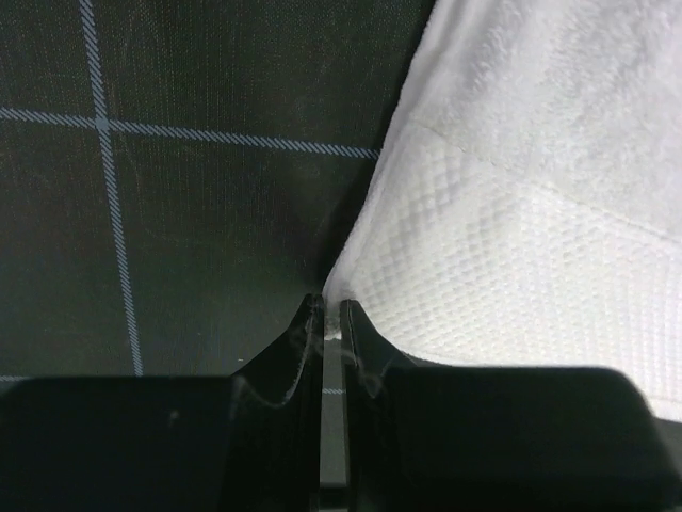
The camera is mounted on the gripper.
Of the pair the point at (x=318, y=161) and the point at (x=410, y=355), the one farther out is the point at (x=410, y=355).
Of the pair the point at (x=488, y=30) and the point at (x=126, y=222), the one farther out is the point at (x=126, y=222).
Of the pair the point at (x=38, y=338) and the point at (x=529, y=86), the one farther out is the point at (x=38, y=338).
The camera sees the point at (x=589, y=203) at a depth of 14.2 cm.
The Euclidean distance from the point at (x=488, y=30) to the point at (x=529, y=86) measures 2.1 cm.
